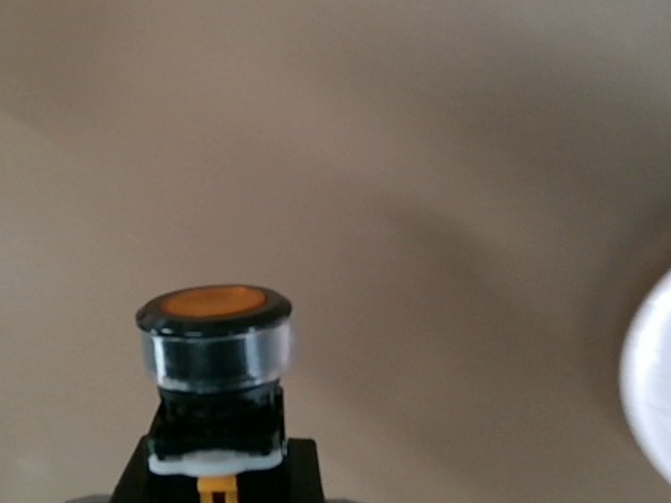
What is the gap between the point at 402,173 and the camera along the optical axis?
345 millimetres

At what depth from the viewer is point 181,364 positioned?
12.6cm

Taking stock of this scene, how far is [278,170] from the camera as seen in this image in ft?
1.22

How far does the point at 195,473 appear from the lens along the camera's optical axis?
0.12m

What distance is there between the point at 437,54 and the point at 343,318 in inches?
6.60

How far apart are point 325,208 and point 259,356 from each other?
9.64 inches

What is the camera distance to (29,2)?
39.7 centimetres

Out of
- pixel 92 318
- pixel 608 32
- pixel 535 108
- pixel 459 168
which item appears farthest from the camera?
pixel 92 318

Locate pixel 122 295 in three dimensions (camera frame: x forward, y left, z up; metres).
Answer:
(0.461, 0.165, -0.034)

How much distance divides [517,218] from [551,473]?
0.16 metres

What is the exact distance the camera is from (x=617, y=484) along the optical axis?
0.36 m

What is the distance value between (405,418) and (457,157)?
0.17 metres

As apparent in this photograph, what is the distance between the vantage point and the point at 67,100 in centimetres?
41.5

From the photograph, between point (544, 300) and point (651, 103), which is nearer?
point (651, 103)

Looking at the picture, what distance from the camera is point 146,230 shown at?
0.43m

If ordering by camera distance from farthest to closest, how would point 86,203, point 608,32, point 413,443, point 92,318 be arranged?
1. point 92,318
2. point 86,203
3. point 413,443
4. point 608,32

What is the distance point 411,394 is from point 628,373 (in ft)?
0.41

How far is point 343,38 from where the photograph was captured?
33.1 centimetres

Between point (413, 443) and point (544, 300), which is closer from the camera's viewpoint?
point (544, 300)

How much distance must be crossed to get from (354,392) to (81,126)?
26.4 cm

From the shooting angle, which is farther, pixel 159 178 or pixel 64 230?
pixel 64 230

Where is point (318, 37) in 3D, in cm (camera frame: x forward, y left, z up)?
(33.5, 1.0, 11.7)

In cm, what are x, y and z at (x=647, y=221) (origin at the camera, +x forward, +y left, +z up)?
(30.9, -14.9, 1.4)
